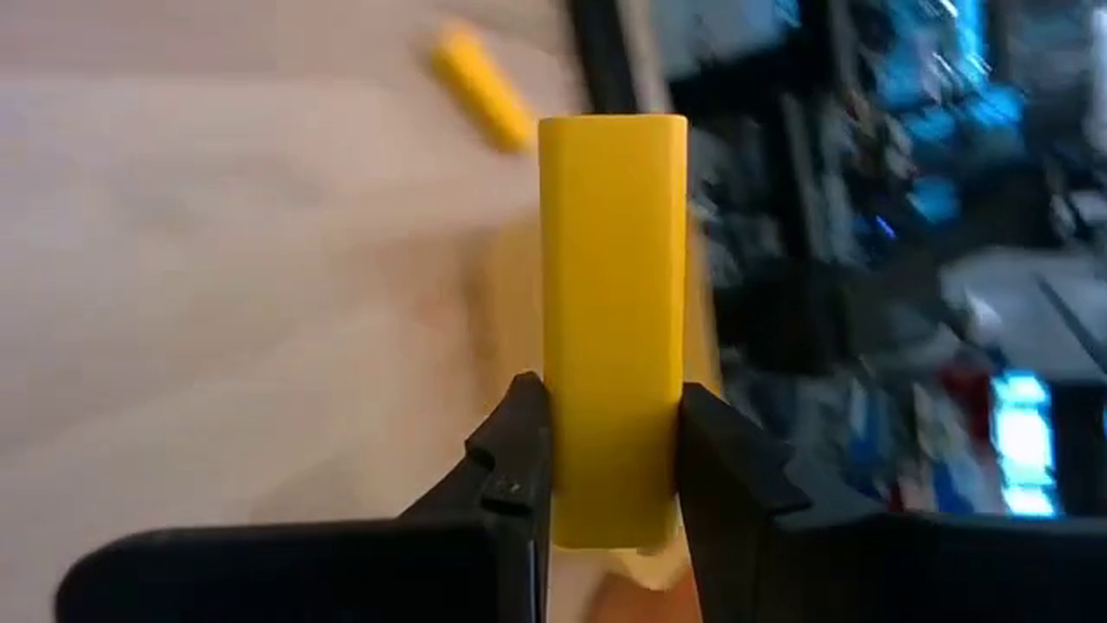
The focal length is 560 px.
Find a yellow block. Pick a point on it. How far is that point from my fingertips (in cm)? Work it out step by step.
Where the fingertips would meet: at (610, 415), depth ≈ 11.0 cm
Yellow block: at (616, 296), depth ≈ 8.9 cm
Ahead = object depth - fingertip depth = 8.9 - 11.0 = -2.1 cm
Right of the fingertips ≈ -0.1 cm
Down from the fingertips ≈ -2.2 cm
Distance = √(ahead² + right² + down²) = √((-2.1)² + (-0.1)² + (-2.2)²) = 3.0 cm
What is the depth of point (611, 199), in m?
0.087
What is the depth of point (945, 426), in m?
3.694
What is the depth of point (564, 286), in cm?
8.9
